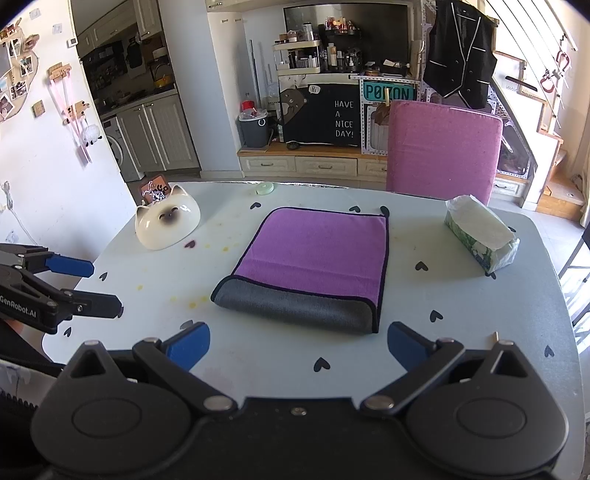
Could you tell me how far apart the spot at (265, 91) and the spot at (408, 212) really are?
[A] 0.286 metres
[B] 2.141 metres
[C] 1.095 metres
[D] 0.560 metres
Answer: B
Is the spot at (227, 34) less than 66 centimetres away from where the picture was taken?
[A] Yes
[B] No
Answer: B
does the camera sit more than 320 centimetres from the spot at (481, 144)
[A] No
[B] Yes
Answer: A
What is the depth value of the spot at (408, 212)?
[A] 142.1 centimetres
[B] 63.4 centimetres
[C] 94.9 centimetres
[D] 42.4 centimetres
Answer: B
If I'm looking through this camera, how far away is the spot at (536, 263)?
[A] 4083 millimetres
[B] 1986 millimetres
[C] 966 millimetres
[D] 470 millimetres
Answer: D
